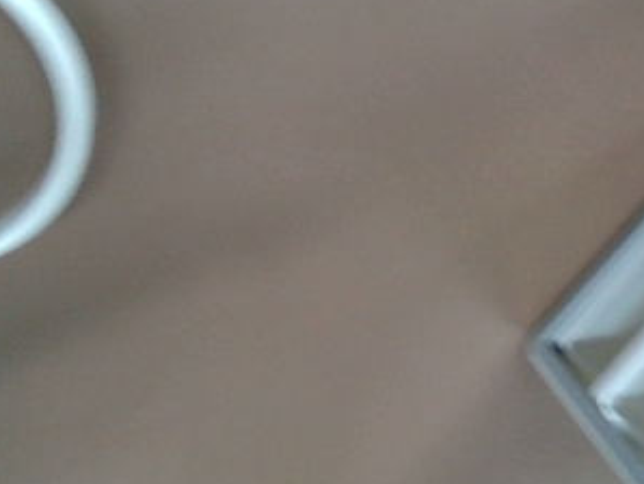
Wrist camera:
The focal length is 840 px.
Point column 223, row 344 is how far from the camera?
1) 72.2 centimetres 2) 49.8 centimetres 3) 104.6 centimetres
2)

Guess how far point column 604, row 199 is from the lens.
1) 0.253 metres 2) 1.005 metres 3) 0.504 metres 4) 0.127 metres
3)

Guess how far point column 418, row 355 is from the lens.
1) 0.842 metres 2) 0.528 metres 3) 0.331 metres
2)

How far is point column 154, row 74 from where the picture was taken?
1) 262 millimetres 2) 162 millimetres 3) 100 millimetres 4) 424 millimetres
4)

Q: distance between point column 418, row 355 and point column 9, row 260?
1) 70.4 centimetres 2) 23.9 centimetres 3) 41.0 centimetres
2)

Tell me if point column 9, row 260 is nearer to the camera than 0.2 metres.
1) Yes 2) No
2)

